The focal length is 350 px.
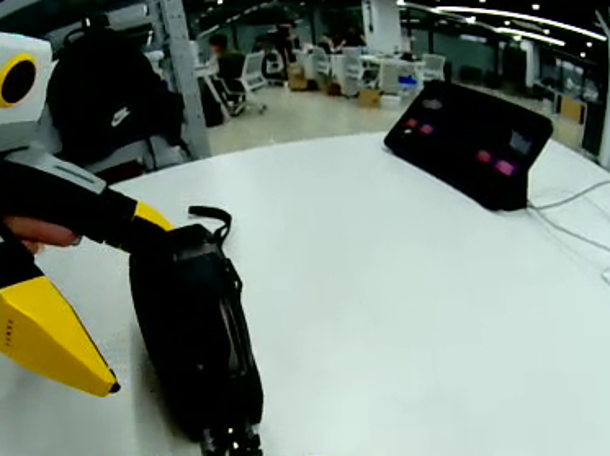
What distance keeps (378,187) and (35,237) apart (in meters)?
0.356

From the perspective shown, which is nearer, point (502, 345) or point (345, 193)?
point (502, 345)

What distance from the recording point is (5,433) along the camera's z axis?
4.99 inches

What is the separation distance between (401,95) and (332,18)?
2251 millimetres

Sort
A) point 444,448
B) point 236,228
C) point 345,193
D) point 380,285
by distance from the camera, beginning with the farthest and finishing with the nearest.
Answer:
point 345,193, point 236,228, point 380,285, point 444,448

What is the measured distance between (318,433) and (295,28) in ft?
19.539

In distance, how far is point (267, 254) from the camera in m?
0.296

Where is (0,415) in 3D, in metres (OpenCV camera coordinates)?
(-0.200, 0.120, 0.138)

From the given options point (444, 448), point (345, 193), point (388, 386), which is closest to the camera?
point (444, 448)

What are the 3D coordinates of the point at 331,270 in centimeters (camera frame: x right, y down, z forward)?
(2.1, 3.3, 27.2)

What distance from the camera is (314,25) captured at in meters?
5.057

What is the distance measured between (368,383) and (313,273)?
0.356ft

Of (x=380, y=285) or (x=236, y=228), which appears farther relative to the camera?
(x=236, y=228)

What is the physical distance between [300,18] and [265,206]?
5802 mm

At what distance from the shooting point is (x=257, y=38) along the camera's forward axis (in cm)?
501.0

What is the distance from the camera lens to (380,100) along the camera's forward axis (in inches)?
152.74

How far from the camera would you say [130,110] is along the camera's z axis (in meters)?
0.892

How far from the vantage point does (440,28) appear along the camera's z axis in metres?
4.563

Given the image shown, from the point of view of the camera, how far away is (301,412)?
16.1cm

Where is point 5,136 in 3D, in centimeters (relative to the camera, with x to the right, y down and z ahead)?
(-12.8, -5.0, 10.9)

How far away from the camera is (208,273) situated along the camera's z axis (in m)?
0.147

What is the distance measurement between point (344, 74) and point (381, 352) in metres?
4.406
